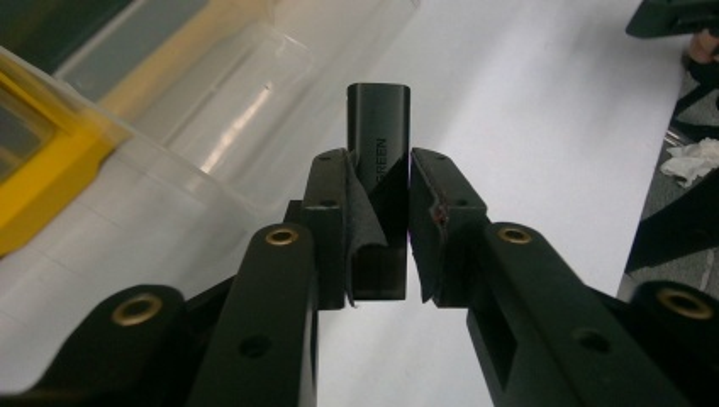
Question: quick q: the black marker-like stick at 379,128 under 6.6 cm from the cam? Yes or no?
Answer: No.

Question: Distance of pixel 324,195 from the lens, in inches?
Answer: 3.3

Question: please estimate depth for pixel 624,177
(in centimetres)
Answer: 26.0

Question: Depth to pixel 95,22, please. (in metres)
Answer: 0.206

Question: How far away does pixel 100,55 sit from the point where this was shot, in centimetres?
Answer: 20.3

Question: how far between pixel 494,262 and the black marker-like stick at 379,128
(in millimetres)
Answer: 47

